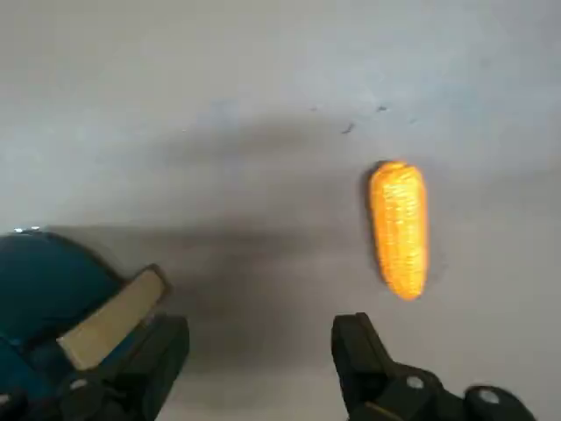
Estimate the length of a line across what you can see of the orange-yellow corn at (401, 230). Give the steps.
True size ≈ 4.6 cm
Endpoints: (373, 232), (427, 229)
Size in pixels = √((427 - 373)² + (232 - 229)²) = 54 px
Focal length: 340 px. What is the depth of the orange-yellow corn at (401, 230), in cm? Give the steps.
Distance = focal length · true size / size in pixels = 340 · 4.6 / 54 = 29.0 cm
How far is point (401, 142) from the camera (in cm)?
31.3
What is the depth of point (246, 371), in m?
0.400
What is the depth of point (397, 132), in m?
0.311
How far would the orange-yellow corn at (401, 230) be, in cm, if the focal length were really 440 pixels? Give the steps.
Distance = focal length · true size / size in pixels = 440 · 4.6 / 54 = 37.5 cm
